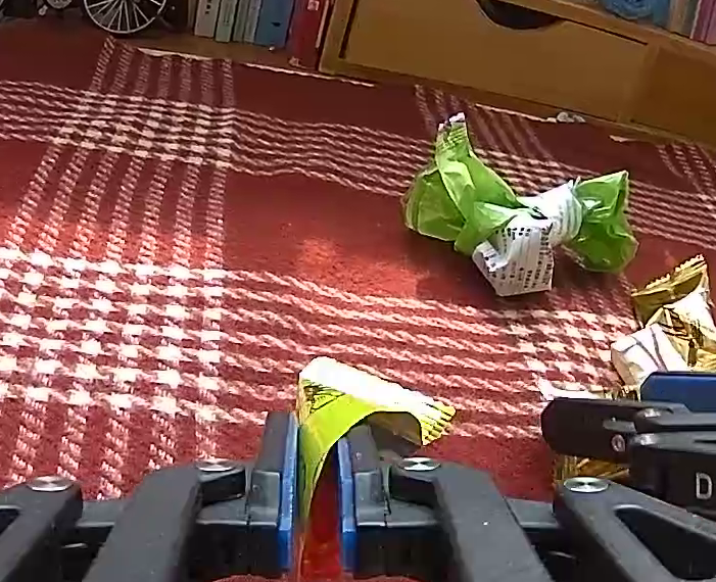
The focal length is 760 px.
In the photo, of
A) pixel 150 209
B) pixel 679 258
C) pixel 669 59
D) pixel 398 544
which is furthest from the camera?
pixel 669 59

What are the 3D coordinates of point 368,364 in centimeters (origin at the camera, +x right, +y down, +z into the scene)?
(0.4, 2.5, 26.4)

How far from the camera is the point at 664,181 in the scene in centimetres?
49.4

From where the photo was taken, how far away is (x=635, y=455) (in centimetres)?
17.6

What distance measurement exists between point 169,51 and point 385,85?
145 mm

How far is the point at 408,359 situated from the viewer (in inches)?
10.72

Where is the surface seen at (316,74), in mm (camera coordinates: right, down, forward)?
(-28, -149, 508)

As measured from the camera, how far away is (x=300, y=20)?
50.0cm

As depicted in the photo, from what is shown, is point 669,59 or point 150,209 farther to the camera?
point 669,59

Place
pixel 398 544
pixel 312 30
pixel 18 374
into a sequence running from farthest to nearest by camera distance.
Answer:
pixel 312 30
pixel 18 374
pixel 398 544

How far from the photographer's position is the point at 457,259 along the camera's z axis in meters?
0.336

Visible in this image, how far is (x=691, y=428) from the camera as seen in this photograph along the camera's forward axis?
17.1 cm

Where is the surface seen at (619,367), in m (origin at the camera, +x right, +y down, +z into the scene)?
(0.106, 0.031, 0.295)

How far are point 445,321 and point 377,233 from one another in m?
0.059

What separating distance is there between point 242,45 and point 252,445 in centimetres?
37.5

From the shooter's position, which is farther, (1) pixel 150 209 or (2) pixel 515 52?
(2) pixel 515 52

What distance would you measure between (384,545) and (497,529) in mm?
17

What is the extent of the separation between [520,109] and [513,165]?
0.107 metres

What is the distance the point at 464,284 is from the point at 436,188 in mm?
45

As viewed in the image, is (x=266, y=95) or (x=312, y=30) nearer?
(x=266, y=95)

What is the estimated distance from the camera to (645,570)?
0.073 m

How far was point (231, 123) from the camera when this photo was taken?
38.7 cm

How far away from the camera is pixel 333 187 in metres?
0.358
